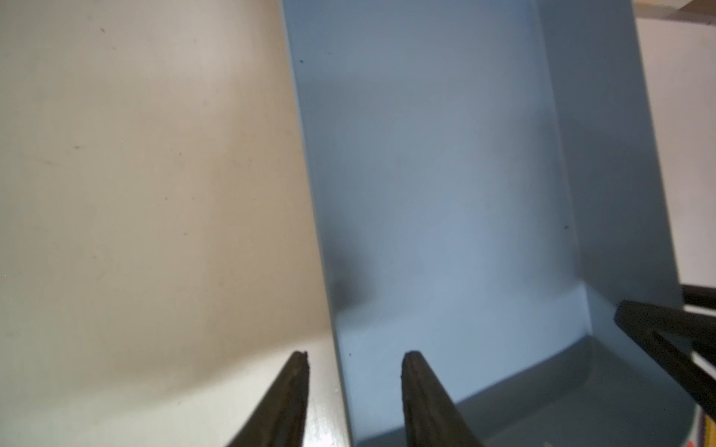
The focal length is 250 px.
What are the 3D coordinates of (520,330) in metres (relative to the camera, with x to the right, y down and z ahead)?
(0.098, 0.061, 0.150)

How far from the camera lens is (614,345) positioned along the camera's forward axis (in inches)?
5.90

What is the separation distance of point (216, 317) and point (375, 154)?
0.10 m

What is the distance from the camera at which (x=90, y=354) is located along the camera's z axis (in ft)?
0.29

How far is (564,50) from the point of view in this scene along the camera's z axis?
0.16 m

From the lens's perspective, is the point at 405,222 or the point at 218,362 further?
the point at 405,222

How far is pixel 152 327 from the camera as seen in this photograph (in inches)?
3.78

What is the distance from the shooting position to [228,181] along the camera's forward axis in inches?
4.17

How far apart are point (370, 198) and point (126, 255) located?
0.10 meters

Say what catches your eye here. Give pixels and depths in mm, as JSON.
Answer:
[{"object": "storage box", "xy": [446, 174], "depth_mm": 138}]

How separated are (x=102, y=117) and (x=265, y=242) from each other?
74mm

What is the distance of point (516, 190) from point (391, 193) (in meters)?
0.08

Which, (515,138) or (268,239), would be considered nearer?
(268,239)

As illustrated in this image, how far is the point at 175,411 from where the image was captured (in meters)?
0.10

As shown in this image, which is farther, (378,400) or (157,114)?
(378,400)

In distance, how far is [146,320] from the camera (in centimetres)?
9.5

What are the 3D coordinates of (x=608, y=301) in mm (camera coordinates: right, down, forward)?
(151, 45, 149)

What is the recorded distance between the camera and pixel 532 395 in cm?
14.9
